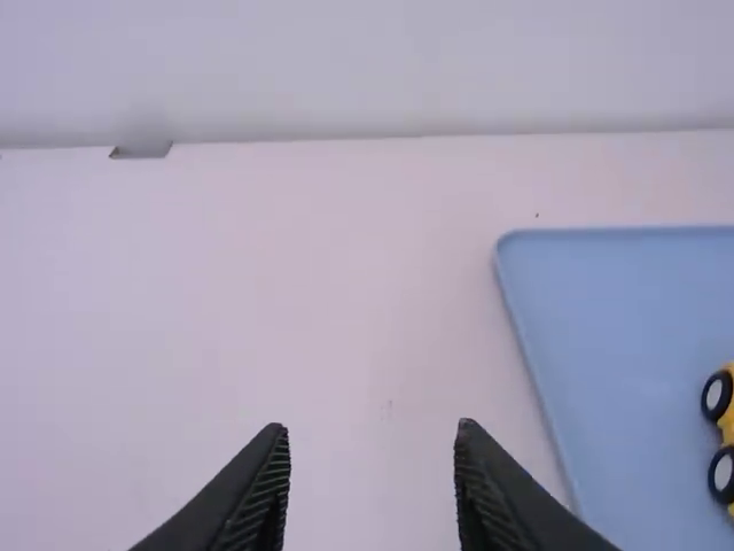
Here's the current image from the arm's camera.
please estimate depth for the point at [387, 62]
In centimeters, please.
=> 48.6 centimeters
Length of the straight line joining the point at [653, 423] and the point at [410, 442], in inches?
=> 5.6 inches
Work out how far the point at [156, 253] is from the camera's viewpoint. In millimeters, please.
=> 374 millimeters
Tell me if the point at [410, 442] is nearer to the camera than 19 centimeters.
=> no
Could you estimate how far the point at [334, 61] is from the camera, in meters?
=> 0.483 meters
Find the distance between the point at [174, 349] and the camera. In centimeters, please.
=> 30.2 centimeters
